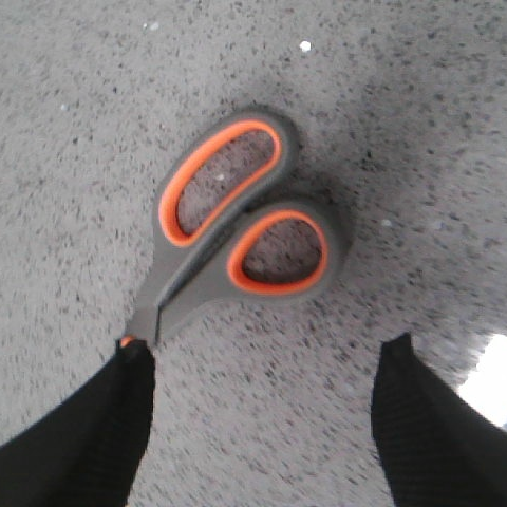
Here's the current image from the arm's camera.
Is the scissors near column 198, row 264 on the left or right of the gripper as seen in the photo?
Left for the scissors near column 198, row 264.
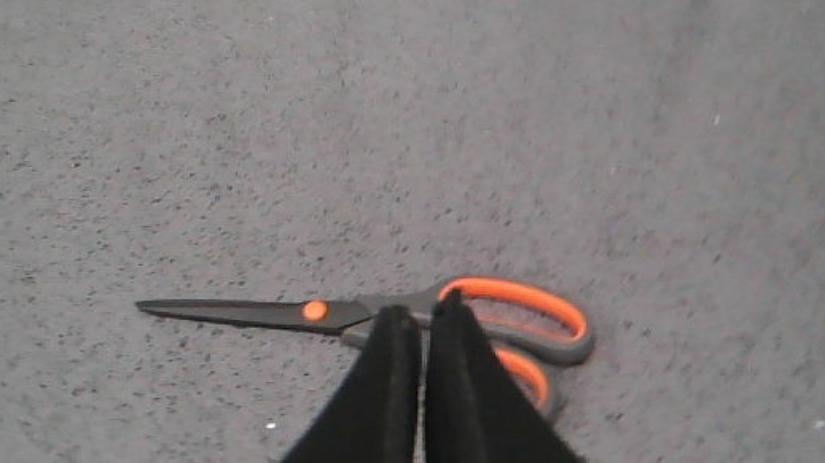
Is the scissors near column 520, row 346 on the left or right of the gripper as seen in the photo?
Right for the scissors near column 520, row 346.
